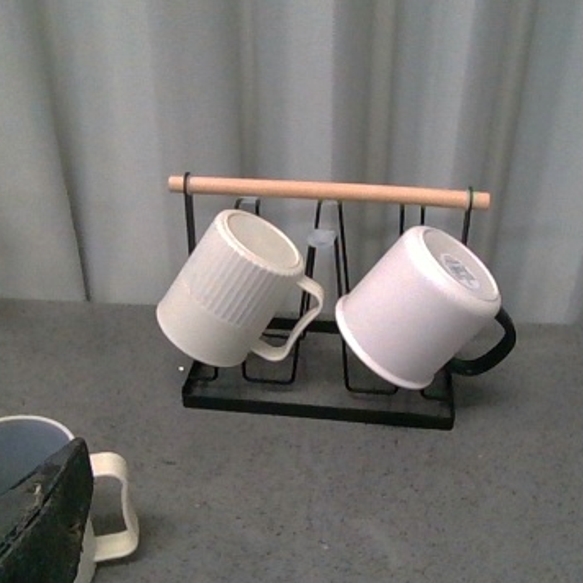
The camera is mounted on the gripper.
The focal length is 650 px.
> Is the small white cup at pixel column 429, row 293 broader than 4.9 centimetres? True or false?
True
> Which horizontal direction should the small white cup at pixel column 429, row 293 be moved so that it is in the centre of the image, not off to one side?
left
